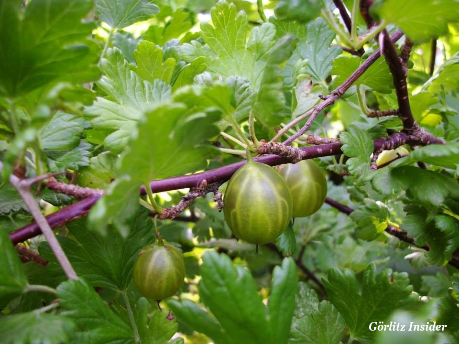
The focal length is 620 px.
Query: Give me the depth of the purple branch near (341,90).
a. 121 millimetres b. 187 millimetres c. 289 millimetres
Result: b
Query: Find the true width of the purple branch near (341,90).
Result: 3 millimetres
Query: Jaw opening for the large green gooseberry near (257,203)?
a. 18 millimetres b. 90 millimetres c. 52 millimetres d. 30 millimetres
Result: a
